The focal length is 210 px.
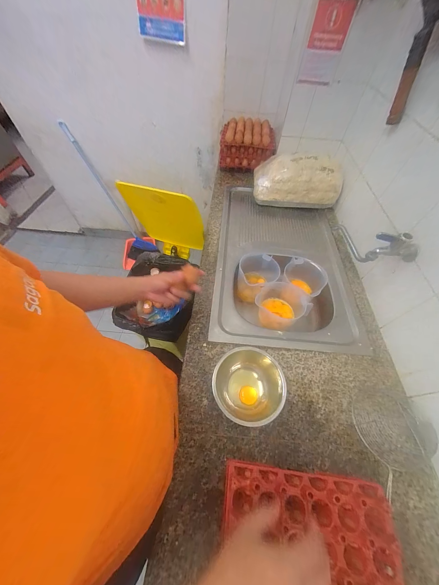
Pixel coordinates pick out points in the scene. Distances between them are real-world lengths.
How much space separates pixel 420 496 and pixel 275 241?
0.85 m

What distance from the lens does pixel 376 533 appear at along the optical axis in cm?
35.1

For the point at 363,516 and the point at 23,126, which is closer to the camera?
the point at 363,516

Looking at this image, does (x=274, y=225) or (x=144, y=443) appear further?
(x=274, y=225)

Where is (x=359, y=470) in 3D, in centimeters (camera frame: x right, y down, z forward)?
(31.7, 40.2, 46.6)

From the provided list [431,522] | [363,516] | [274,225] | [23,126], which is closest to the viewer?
[363,516]

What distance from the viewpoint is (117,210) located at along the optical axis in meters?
1.78

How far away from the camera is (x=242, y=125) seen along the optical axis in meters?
1.07

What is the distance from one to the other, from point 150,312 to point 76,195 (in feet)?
4.81

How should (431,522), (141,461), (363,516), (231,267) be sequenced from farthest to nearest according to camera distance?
(231,267)
(431,522)
(363,516)
(141,461)

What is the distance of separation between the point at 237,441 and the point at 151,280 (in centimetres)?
44.1

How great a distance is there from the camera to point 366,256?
0.62m

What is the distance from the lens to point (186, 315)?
0.88 meters

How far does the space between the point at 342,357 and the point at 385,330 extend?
0.611ft

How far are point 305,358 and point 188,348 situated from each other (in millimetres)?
345

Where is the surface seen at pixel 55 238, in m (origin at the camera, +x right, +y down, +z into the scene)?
(-1.601, -0.524, 2.009)

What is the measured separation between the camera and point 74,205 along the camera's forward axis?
73.98 inches

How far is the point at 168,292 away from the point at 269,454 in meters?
0.45

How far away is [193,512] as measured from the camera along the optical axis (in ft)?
1.37

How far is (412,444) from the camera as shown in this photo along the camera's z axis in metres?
0.49

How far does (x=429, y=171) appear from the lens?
711mm

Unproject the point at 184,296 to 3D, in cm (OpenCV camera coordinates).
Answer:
(-9.2, 1.1, 53.5)
